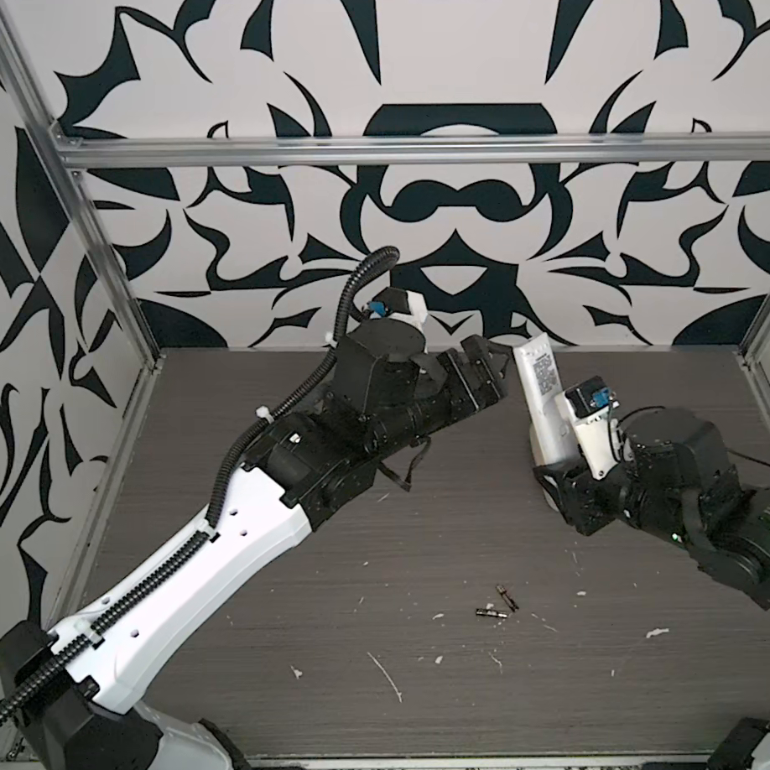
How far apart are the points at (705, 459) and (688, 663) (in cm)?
49.5
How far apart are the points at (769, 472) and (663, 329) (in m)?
0.715
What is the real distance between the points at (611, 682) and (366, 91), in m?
0.880
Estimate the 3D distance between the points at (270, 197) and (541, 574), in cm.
73.0
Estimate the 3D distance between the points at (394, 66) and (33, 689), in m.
0.836
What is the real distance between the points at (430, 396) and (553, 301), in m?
0.686
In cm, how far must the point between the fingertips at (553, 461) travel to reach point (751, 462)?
20.0
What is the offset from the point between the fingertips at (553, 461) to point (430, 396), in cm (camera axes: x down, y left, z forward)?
-7.0, 13.9, -12.9
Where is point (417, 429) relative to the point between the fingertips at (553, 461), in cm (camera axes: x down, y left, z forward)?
-4.0, 15.1, -14.3
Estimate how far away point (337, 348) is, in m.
0.492
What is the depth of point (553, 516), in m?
0.999
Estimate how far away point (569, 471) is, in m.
0.623
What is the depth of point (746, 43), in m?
0.859
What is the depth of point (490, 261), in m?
1.143
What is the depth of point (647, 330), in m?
1.248
